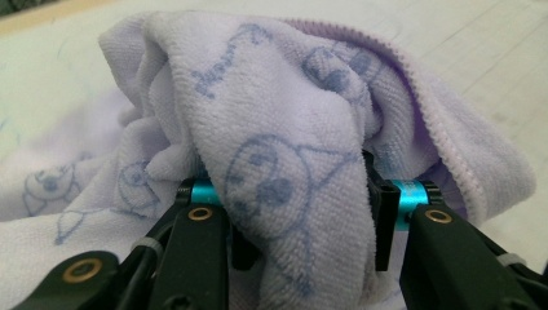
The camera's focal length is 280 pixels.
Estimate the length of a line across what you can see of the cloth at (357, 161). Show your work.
Actual span ≈ 22.8 cm
Endpoints: (75, 158), (525, 163)
Span in pixels = sqrt((525 - 75)^2 + (163 - 158)^2) = 450 px
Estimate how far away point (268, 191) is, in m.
0.070
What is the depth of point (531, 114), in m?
0.208
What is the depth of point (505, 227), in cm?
15.9
